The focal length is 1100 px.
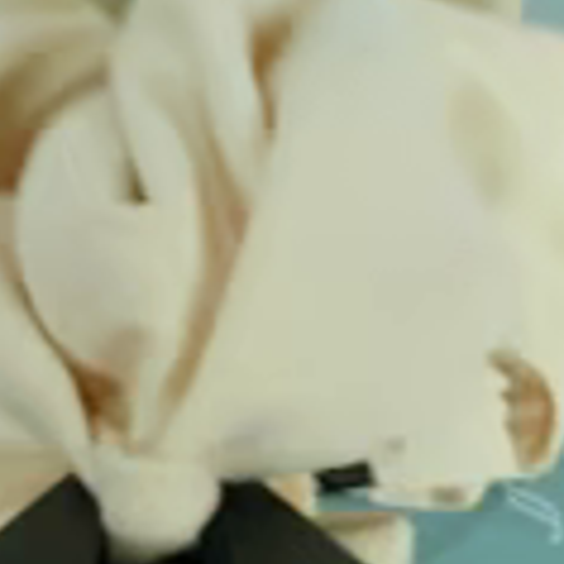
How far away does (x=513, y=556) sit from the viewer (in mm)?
384

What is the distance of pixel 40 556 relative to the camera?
0.141 m

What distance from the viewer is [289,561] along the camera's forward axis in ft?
0.476

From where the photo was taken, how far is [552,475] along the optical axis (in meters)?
0.379

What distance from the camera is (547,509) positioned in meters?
0.382

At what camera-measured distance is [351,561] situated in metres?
0.147
